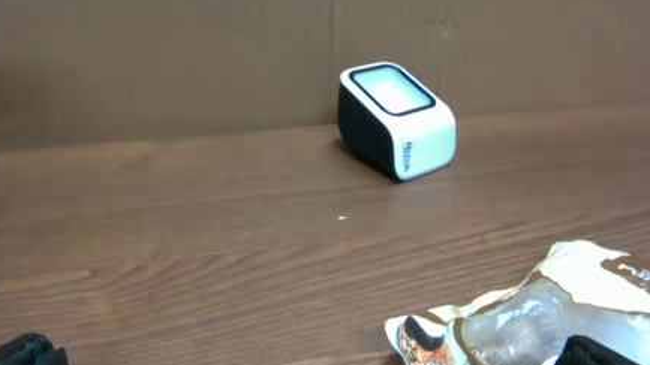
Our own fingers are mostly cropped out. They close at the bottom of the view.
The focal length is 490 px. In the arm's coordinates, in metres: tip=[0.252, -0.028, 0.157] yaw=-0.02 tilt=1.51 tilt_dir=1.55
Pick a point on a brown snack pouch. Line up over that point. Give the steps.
Brown snack pouch: pixel (480, 352)
Where the gripper would land: below the image
Gap right in the image ≈ 0.105 m
Gap up in the image ≈ 0.128 m
Image right, in the arm's axes = (cos(yaw), sin(yaw)) = (cos(-0.02), sin(-0.02)) = (1.000, -0.020)
Image up, in the arm's axes = (-sin(yaw), cos(yaw)) = (0.020, 1.000)
Move = gap right × image right + gap up × image up = 0.105 × (1.000, -0.020) + 0.128 × (0.020, 1.000) = (0.108, 0.126) m
Goal = tip + move = (0.252, -0.028) + (0.108, 0.126) = (0.360, 0.098) m
Length of the move = √(0.108² + 0.126²) = 0.166 m
Lined up to begin with (within 0.02 m)? 0.166 ≥ 0.02, so no
